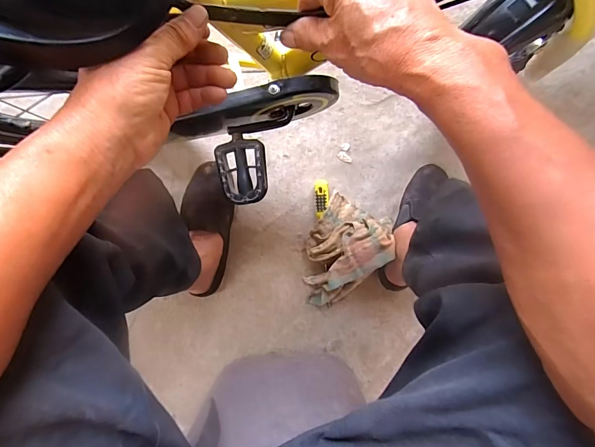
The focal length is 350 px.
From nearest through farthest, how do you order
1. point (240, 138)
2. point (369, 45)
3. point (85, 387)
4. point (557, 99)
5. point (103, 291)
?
point (369, 45), point (85, 387), point (103, 291), point (240, 138), point (557, 99)

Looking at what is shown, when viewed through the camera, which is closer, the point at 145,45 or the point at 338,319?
the point at 145,45

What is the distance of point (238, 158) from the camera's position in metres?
0.47

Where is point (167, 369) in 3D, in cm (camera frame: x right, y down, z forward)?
(-26.0, 29.1, 71.4)

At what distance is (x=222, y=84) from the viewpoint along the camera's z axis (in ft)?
0.90

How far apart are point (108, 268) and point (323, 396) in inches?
15.25

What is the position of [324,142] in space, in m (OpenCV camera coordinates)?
(0.053, -0.159, 0.687)

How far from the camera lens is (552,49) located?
1.342 ft

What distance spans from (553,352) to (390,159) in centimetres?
55.0

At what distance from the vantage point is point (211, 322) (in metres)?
0.72

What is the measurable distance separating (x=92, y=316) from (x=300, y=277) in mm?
444

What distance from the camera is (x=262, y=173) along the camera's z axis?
46.3 centimetres

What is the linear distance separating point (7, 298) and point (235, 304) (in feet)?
1.77

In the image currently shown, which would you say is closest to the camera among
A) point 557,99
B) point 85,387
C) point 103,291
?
point 85,387

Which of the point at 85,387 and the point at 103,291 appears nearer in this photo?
the point at 85,387

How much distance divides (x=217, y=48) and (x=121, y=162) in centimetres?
11.9

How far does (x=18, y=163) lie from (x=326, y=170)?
21.42 inches

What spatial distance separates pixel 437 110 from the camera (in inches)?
7.75

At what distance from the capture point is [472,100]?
181 mm

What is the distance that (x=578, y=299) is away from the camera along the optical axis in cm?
16.7

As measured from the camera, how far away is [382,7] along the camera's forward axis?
0.20 metres

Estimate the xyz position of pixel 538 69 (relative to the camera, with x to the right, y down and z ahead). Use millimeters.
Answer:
(321, -205, 456)

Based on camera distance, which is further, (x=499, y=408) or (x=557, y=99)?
(x=557, y=99)
